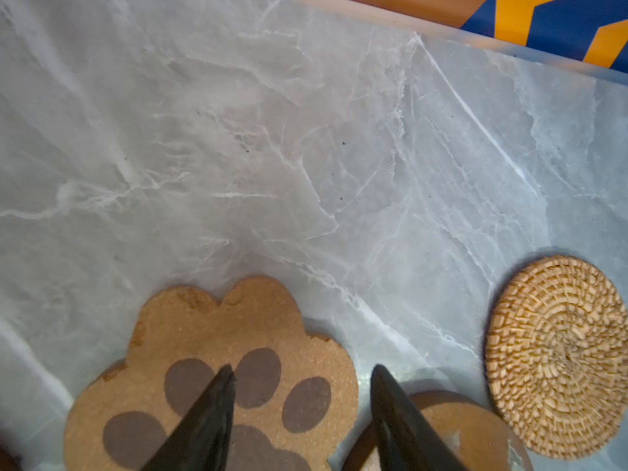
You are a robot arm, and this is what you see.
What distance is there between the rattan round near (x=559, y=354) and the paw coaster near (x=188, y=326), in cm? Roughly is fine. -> 20cm
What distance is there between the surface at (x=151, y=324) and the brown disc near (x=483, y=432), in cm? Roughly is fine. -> 16cm
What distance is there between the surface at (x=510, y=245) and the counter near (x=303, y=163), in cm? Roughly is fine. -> 13cm
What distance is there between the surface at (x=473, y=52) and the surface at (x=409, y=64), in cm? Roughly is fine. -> 5cm
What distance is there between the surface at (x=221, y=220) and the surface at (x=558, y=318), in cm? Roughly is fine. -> 20cm
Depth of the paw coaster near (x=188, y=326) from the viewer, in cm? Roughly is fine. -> 11cm
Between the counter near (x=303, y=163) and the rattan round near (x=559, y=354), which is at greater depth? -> the rattan round
